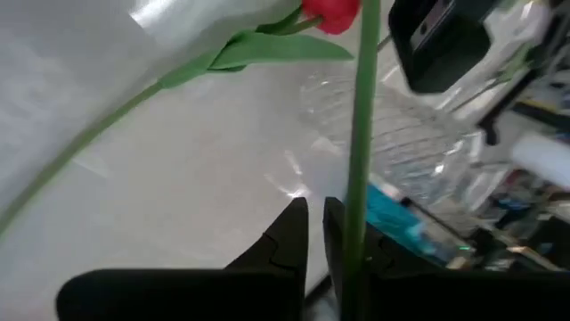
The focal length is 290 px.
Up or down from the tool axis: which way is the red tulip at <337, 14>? up
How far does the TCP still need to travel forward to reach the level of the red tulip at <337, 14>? 8.6 cm
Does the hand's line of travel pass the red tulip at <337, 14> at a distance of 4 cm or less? no
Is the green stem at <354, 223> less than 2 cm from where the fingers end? no
